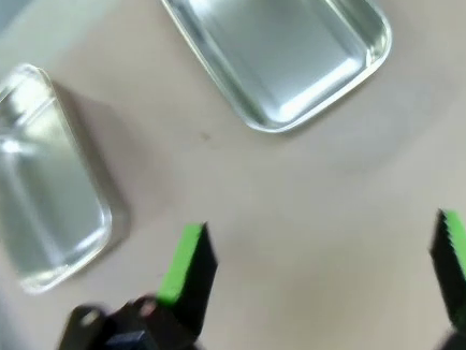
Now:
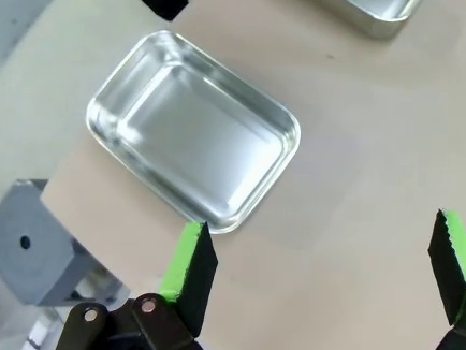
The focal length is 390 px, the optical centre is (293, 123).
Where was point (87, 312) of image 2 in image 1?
on the gripper
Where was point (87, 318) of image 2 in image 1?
on the gripper
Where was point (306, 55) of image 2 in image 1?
[182, 120]
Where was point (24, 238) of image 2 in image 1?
hidden
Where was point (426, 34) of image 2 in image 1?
[348, 137]
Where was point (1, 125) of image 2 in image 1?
[41, 33]
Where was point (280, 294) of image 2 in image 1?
hidden
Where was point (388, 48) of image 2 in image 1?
[283, 142]
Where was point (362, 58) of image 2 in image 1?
[244, 145]
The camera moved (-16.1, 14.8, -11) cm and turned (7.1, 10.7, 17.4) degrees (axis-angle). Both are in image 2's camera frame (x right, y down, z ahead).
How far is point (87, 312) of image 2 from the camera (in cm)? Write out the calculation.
Same point in image 1: it moves with the camera, so can't triangulate
Depth ≈ 9.2 cm
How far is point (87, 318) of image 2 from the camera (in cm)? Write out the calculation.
Same point in image 1: it moves with the camera, so can't triangulate
Depth ≈ 9.0 cm
